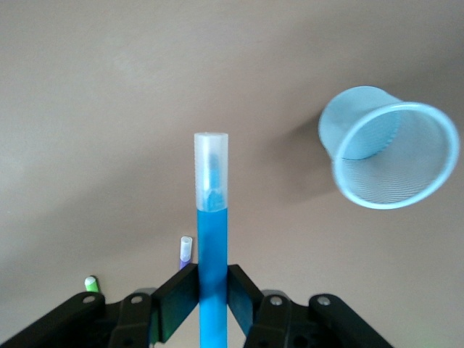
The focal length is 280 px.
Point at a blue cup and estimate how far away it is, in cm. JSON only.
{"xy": [391, 148], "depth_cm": 29.4}
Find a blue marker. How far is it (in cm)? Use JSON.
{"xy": [212, 247], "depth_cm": 13.5}
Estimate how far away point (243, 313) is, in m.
0.108
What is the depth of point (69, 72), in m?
0.313
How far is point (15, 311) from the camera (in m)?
0.535
